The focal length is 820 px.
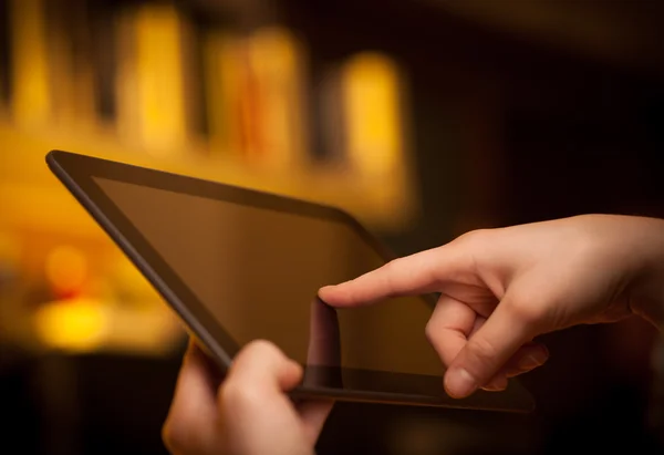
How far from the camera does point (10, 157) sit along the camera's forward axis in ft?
5.01

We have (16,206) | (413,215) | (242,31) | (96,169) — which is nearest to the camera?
(96,169)

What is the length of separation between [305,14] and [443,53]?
46 centimetres

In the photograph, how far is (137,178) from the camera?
0.48m

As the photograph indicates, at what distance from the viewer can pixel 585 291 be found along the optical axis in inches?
20.7

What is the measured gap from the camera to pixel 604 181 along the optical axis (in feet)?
9.16

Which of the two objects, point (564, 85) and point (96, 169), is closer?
point (96, 169)

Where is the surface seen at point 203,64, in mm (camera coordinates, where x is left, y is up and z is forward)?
(277, 350, 1771)

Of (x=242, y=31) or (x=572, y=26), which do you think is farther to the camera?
(x=572, y=26)

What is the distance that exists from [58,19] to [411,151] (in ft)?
3.58

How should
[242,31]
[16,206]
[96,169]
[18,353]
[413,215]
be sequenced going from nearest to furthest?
[96,169], [18,353], [16,206], [242,31], [413,215]

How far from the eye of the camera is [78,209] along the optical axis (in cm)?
175

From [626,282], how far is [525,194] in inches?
82.9

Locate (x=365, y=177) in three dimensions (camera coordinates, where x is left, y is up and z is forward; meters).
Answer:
(-0.09, 0.13, 2.21)

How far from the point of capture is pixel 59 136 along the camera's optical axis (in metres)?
1.53

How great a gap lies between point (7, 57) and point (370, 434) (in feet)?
3.16

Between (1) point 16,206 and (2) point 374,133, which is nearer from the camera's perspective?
(1) point 16,206

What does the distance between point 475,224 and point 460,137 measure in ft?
0.93

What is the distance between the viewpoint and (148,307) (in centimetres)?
181

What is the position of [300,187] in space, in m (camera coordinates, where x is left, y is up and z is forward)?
(0.08, 0.10, 2.04)

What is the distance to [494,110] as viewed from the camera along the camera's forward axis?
98.9 inches

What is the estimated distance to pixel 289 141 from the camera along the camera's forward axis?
2.01 m

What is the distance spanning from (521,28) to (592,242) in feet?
6.74
